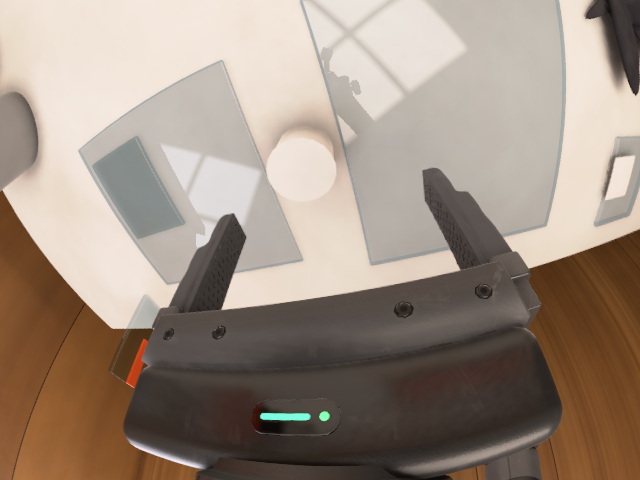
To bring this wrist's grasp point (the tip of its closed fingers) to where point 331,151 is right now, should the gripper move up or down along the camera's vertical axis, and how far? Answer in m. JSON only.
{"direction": "up", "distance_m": 0.085}

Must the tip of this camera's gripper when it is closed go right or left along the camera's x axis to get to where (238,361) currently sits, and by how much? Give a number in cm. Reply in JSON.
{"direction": "left", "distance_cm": 2.5}

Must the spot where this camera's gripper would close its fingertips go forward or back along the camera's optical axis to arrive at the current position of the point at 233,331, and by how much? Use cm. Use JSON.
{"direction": "back", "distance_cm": 8.4}

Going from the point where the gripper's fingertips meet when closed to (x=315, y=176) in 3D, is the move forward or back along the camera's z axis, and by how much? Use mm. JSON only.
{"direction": "forward", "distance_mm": 149}

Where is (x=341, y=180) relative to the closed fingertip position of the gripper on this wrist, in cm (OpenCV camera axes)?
(2.6, -6.4, 22.2)

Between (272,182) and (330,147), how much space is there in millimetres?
81

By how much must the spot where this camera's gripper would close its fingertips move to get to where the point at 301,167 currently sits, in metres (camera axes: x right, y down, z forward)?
(-0.025, -0.061, 0.143)

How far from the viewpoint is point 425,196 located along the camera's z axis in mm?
144

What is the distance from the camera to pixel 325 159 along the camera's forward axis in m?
0.289

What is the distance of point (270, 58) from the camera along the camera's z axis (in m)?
0.271

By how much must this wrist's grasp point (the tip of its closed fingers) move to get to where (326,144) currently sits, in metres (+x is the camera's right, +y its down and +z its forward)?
(0.003, -0.091, 0.148)

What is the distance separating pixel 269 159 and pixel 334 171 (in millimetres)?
74

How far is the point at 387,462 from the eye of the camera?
0.035 metres

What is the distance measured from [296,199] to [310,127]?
0.094 meters

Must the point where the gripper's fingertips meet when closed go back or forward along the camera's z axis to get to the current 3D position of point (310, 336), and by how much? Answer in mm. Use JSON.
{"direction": "back", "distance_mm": 91}

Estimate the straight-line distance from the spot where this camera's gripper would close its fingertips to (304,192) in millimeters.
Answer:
168

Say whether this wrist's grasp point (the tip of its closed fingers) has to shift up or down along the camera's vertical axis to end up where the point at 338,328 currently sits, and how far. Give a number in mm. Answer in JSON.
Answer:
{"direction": "down", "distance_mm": 41}

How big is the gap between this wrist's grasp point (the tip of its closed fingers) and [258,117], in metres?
0.232

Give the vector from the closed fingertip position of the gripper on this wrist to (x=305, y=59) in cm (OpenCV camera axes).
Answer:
(-2.2, -19.4, 12.0)

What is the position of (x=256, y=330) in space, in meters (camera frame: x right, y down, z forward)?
(-0.017, 0.024, 0.068)
